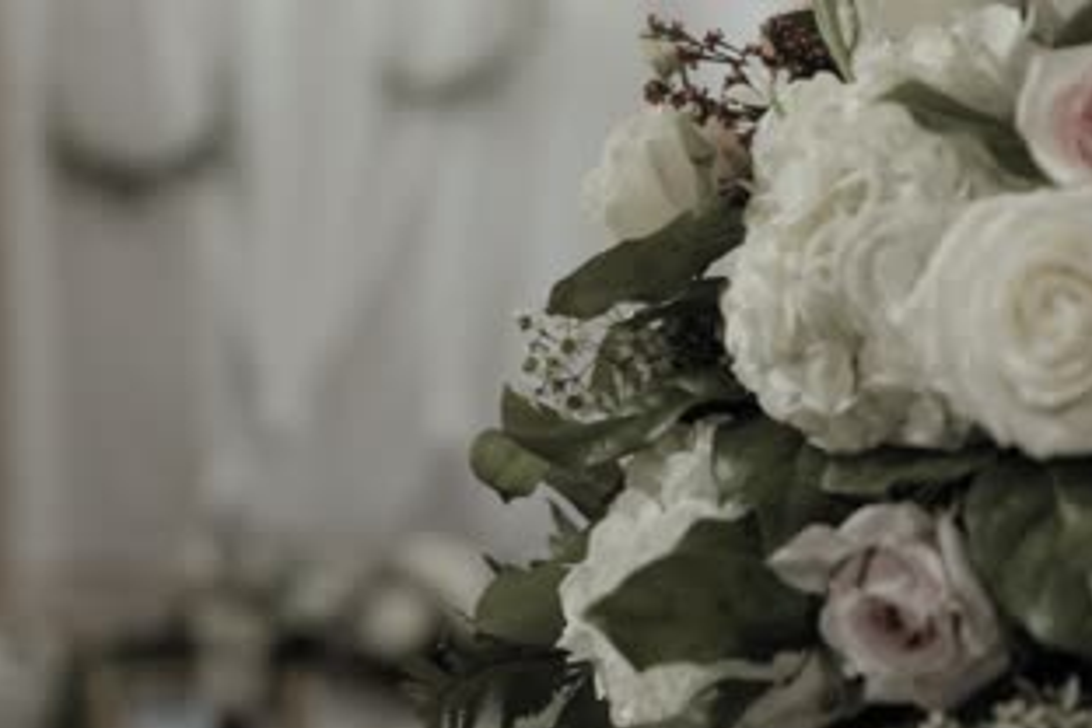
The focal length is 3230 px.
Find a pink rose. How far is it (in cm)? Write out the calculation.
Pixel: (901, 603)
Edge pixels: (817, 526), (981, 687)
Apparent size = sqrt((981 - 817)**2 + (687 - 526)**2) = 230 px
True size ~ 6.7 cm
Distance = focal length * true size / apparent size = 3230 * 6.7 / 230 = 94.1 cm
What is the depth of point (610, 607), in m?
0.961
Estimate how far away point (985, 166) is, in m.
0.969
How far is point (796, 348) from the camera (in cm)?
97.6
